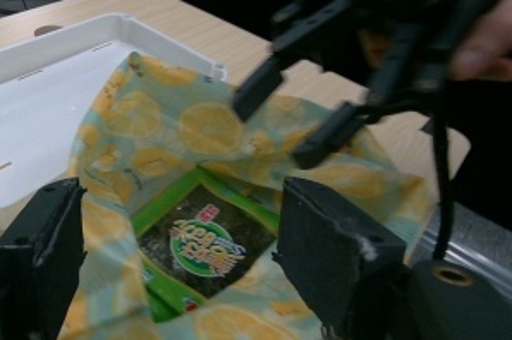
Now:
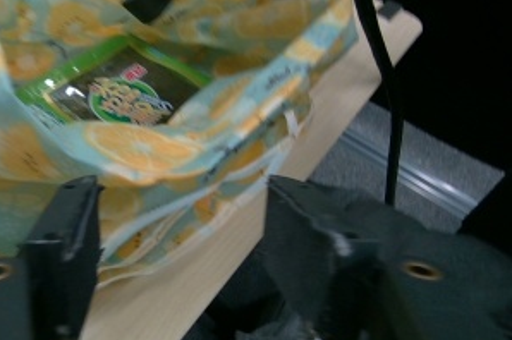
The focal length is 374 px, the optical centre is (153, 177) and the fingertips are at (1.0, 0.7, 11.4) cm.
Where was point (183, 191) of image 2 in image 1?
out of view
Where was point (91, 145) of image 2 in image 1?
out of view
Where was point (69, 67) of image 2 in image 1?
[151, 211]
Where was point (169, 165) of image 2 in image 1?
out of view
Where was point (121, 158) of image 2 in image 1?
out of view
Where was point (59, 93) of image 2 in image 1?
[147, 244]
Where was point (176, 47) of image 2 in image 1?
[245, 185]
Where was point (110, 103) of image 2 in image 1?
[189, 248]
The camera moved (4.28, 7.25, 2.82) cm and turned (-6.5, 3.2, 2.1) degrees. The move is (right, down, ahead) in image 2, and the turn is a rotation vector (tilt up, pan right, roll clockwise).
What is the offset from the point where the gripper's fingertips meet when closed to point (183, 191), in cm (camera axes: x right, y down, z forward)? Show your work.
Match in image 1: out of view, so can't triangulate
Depth ≈ 15.6 cm
Right of the camera = (x - centre x) * depth / focal length = (183 - 153) * 15.6 / 374 = 1.3 cm
Down from the camera = (y - centre y) * depth / focal length = (191 - 177) * 15.6 / 374 = 0.6 cm
Offset = (right, down, depth) - fingertips = (1.3, 0.6, 15.6) - (1.0, 0.7, 11.4) = (0.3, -0.1, 4.2) cm
Would closing now pinch that exact spot? no
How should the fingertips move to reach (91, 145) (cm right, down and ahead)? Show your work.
Match in image 1: out of view, so can't triangulate
Depth ≈ 14.6 cm
Right of the camera = (x - centre x) * depth / focal length = (91 - 153) * 14.6 / 374 = -2.4 cm
Down from the camera = (y - centre y) * depth / focal length = (145 - 177) * 14.6 / 374 = -1.2 cm
Offset = (right, down, depth) - fingertips = (-2.4, -1.2, 14.6) - (1.0, 0.7, 11.4) = (-3.4, -1.9, 3.2) cm
Would closing now pinch that exact spot? no
